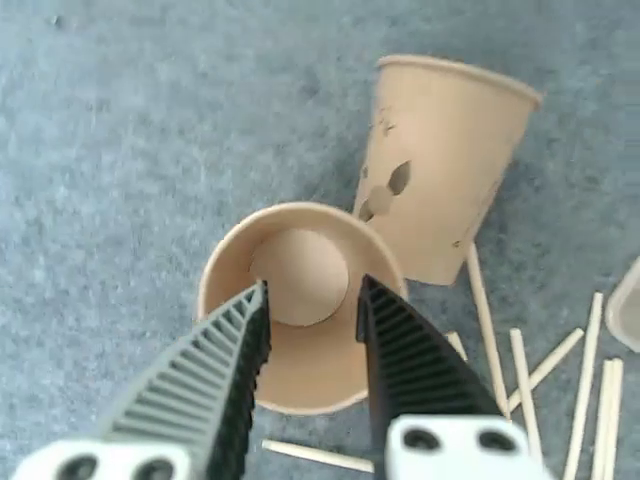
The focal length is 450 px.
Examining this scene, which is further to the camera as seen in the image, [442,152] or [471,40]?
[471,40]

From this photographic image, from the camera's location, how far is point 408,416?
85mm

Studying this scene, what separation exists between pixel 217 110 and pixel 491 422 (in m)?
0.20

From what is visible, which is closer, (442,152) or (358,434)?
(442,152)

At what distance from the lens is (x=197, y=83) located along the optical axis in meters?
0.23

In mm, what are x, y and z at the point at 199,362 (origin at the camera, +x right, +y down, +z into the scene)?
(-26, 27, 99)

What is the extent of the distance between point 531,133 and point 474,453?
0.701 feet

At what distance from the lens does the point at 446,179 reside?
17.8 cm

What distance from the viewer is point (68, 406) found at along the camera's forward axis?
235 millimetres

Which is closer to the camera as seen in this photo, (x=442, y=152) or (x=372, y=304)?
(x=372, y=304)

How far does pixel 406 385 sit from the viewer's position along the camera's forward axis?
0.306 ft

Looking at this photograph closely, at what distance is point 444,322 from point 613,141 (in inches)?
5.33

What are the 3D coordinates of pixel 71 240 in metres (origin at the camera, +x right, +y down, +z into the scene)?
(-0.126, 0.000, 0.231)

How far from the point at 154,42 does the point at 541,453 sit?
302 millimetres

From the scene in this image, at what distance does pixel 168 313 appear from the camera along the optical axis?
236mm

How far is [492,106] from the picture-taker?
16.9 cm

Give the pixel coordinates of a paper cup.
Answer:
(301, 341)

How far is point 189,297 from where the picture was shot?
0.775 feet
